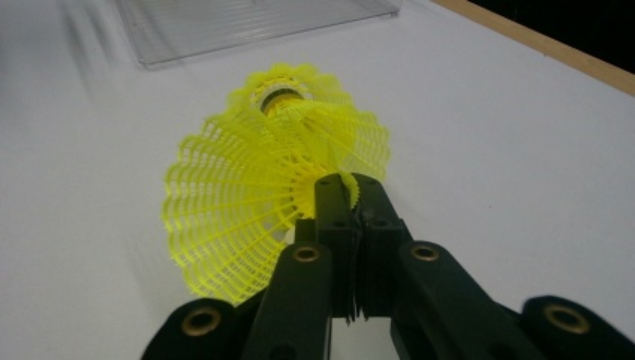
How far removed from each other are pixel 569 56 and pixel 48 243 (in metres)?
0.46

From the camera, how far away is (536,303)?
0.06m

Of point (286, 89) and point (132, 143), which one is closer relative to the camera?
point (286, 89)

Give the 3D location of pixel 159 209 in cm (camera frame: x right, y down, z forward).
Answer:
(-7.7, 1.4, 15.9)

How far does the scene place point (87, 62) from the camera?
0.789 feet

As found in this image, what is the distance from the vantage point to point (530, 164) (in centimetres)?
19.7

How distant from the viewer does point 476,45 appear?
298 millimetres

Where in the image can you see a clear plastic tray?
(247, 23)

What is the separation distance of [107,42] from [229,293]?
9.96 inches

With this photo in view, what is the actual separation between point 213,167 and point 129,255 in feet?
0.18

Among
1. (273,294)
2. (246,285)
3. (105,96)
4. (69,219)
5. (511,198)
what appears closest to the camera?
(273,294)

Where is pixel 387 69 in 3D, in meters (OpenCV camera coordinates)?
(0.057, -0.089, 0.259)

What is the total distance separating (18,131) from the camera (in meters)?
0.19

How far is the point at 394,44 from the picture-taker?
0.950ft

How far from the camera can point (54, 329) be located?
12.1cm

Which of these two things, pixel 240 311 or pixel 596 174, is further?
pixel 596 174

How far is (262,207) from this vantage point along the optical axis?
148mm

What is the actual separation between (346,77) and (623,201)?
7.36 inches
